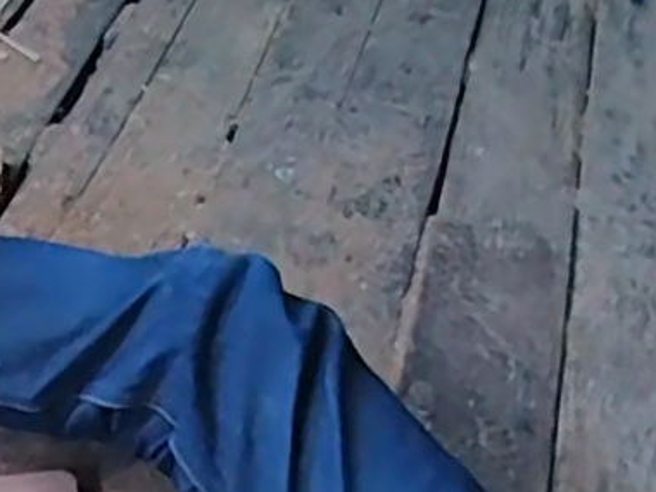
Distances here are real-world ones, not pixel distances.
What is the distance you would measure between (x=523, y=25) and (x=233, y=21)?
304mm

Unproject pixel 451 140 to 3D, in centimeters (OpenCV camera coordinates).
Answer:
(11.4, -9.8, 95.8)

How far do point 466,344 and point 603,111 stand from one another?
316 mm

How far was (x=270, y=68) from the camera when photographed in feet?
3.29

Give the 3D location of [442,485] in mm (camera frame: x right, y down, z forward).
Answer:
(59, 123, 539)

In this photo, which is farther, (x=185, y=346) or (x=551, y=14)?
(x=551, y=14)

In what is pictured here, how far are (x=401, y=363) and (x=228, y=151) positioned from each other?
271 mm

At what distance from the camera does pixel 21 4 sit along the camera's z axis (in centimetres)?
105.6

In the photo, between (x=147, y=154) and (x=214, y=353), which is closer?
(x=214, y=353)

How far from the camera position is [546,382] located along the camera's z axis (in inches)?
30.79

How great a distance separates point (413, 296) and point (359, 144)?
0.569ft

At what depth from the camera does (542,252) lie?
86.1 cm

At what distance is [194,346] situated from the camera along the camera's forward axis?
57.3 centimetres

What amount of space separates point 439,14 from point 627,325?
0.40 metres

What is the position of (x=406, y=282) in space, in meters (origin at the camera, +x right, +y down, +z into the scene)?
(0.063, 0.029, 0.843)

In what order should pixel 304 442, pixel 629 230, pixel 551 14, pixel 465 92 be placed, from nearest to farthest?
pixel 304 442
pixel 629 230
pixel 465 92
pixel 551 14

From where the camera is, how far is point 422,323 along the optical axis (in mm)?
811

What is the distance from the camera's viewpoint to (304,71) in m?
0.99

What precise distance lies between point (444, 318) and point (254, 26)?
1.351 feet

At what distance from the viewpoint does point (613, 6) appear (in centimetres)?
109.3

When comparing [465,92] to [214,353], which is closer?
[214,353]

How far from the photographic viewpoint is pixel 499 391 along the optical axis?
77.5 cm

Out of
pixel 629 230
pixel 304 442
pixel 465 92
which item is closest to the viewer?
pixel 304 442
